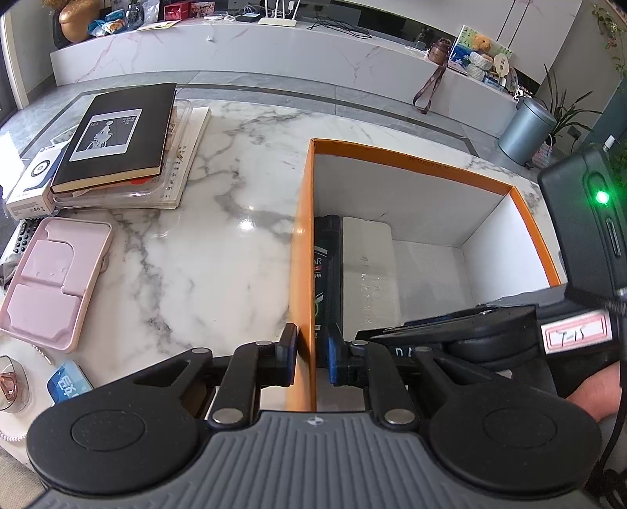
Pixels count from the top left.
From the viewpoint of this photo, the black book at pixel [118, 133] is 27.7 cm away.
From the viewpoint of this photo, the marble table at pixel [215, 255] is 27.8 cm away.
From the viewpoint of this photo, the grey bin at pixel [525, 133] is 128.0 cm away.
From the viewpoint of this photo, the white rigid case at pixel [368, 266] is 26.1 cm away.
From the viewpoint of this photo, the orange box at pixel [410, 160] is 22.4 cm away.
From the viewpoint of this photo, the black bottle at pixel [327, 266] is 24.4 cm away.
